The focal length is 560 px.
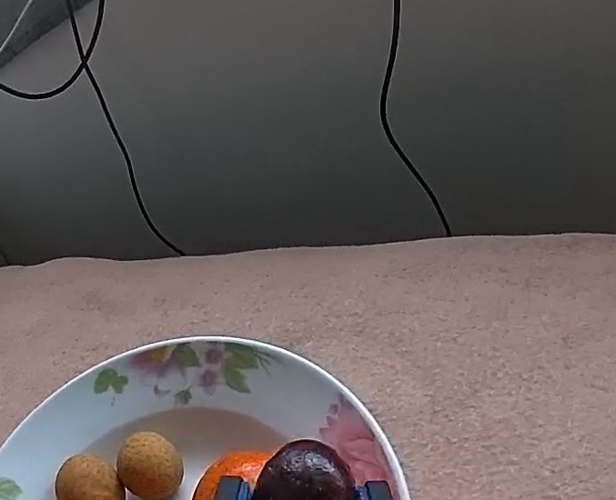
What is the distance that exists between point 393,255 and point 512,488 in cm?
13.0

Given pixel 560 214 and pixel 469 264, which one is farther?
pixel 560 214

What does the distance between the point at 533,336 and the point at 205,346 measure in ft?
0.429

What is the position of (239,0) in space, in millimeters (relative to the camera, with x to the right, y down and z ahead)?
(-43, -166, 341)

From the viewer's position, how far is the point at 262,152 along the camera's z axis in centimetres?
41.2

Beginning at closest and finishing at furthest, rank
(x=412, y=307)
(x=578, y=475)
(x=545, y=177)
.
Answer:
(x=578, y=475)
(x=412, y=307)
(x=545, y=177)

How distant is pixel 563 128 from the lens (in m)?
0.343

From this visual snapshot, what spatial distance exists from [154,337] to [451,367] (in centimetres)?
14.5

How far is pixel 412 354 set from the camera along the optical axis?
22.2 cm

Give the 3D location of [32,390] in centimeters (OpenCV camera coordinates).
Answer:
(-14.6, 6.9, 26.4)

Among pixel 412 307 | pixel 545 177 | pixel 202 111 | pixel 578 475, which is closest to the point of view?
pixel 578 475

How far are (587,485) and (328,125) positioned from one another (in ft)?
0.952

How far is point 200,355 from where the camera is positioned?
210 millimetres

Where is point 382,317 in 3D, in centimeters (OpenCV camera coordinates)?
(3.2, 2.9, 24.0)

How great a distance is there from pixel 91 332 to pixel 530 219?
311 millimetres

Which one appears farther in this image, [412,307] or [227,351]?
[412,307]

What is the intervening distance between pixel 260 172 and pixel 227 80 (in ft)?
0.257

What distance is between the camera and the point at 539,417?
0.184 meters

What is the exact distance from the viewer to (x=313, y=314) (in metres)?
0.253

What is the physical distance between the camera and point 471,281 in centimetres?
24.3

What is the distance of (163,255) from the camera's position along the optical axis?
515mm

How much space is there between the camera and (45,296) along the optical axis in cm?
32.3

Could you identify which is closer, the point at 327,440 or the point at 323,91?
the point at 327,440
